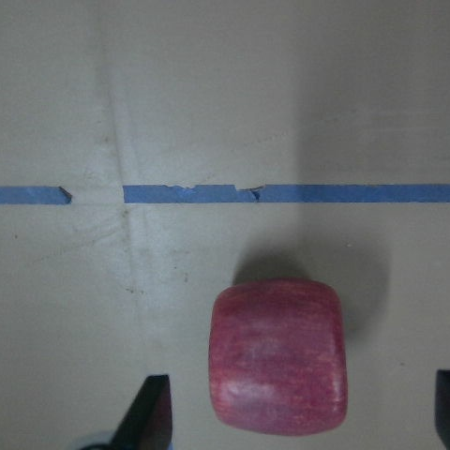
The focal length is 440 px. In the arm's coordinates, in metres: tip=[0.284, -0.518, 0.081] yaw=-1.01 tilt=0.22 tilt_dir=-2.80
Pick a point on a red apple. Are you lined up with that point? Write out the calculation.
Red apple: at (277, 353)
Spot straight below the gripper: (298, 324)
Offset right in the image ≈ -0.009 m
Offset up in the image ≈ -0.010 m
Image right, in the arm's axes = (cos(yaw), sin(yaw)) = (cos(-1.01), sin(-1.01)) = (0.532, -0.847)
Image up, in the arm's axes = (-sin(yaw), cos(yaw)) = (0.847, 0.532)
Move = offset right × image right + offset up × image up = -0.009 × (0.532, -0.847) + (-0.010) × (0.847, 0.532) = (-0.013, 0.002) m
Goal = tip + move = (0.284, -0.518) + (-0.013, 0.002) = (0.271, -0.516) m
Length of the move = √((-0.013)² + 0.002²) = 0.013 m
Lined up (within 0.02 m)? 0.013 < 0.02, so yes
